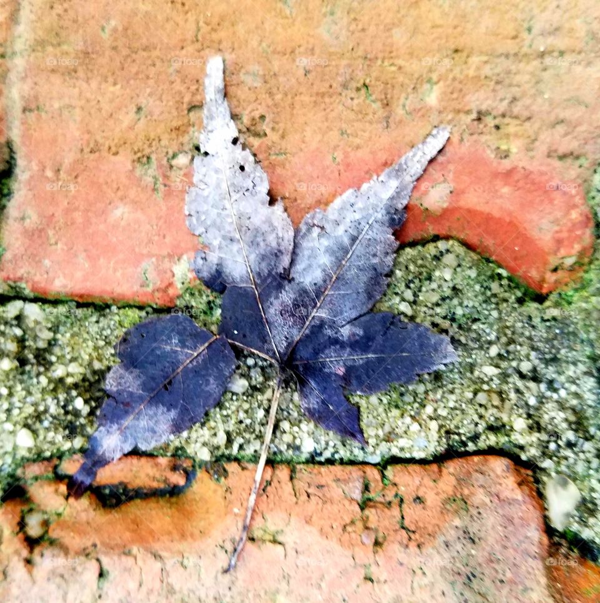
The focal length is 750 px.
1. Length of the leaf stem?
About 1.0 inches.
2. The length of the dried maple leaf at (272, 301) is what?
About 2.6 inches.
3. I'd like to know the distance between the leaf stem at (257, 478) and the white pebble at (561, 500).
About 1.6 inches.
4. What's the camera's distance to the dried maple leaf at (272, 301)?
About 3.8 inches.
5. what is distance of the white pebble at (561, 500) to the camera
About 3.8 inches.
